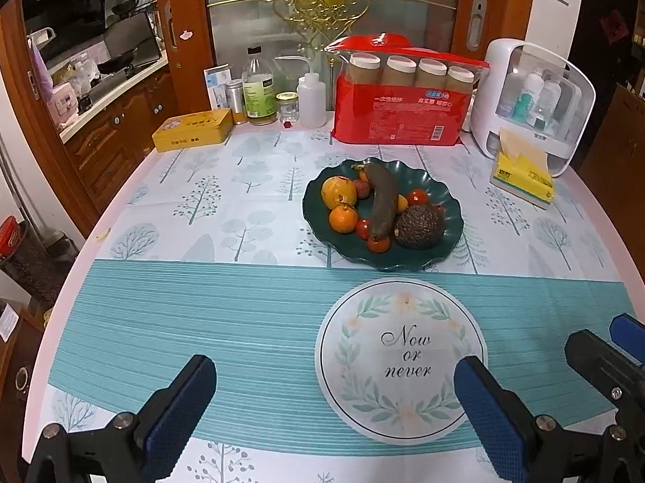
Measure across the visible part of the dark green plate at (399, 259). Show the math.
Physical size ≈ 24.0 cm
Edge pixels: (306, 189), (460, 237)
Size in the image = √((460 - 306)² + (237 - 189)²) = 161 px
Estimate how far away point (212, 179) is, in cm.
50.5
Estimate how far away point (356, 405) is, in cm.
28.6
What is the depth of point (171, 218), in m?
0.444
